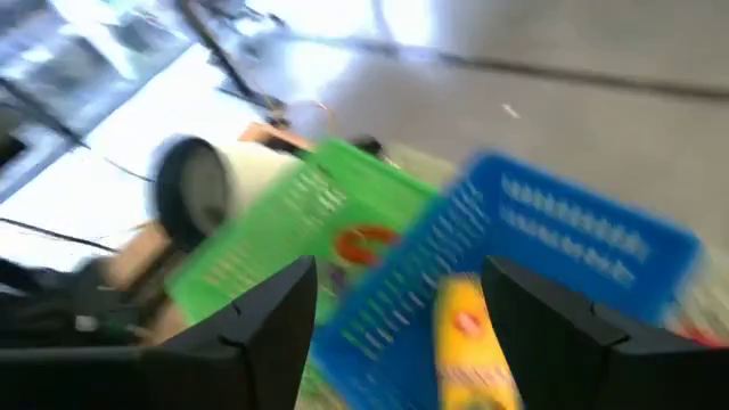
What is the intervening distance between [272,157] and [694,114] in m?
1.396

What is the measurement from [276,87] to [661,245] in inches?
87.36

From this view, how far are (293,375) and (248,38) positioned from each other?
277.1 centimetres

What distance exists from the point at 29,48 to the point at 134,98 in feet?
1.927

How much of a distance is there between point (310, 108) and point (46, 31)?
180.0 centimetres

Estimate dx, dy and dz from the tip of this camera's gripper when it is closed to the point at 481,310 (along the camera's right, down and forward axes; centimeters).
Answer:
(4.8, 3.9, 9.1)

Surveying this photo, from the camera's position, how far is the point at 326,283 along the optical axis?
0.246 m

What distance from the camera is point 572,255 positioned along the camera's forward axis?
0.701 ft

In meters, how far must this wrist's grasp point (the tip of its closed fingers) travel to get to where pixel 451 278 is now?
0.124

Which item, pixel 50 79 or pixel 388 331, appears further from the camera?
pixel 50 79

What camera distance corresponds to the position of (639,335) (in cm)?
6.1

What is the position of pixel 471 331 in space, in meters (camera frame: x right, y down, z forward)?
(0.052, 0.067, 0.193)

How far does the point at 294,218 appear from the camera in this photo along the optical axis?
0.884ft

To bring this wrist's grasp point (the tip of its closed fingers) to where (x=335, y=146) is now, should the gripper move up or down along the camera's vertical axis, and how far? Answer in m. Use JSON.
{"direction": "up", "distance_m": 0.062}

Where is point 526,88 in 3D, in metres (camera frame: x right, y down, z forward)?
(0.620, -0.467, 1.477)

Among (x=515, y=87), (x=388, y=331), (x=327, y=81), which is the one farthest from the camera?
(x=327, y=81)

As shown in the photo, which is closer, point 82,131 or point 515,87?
point 515,87

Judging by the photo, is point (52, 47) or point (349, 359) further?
point (52, 47)

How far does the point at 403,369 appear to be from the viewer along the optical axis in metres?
0.212

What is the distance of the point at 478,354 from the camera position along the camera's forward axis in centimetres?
18.4

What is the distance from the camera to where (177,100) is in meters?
2.459

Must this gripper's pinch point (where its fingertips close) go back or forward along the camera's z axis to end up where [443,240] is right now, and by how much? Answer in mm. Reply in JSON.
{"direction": "forward", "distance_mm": 102}

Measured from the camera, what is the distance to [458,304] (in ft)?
0.671

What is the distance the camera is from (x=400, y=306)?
20.8 centimetres

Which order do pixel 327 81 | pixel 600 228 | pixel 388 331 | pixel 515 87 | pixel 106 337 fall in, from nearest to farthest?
1. pixel 600 228
2. pixel 388 331
3. pixel 106 337
4. pixel 515 87
5. pixel 327 81

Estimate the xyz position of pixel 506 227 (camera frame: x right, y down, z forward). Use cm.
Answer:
(8.5, 1.5, 23.5)

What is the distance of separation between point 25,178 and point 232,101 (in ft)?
4.471
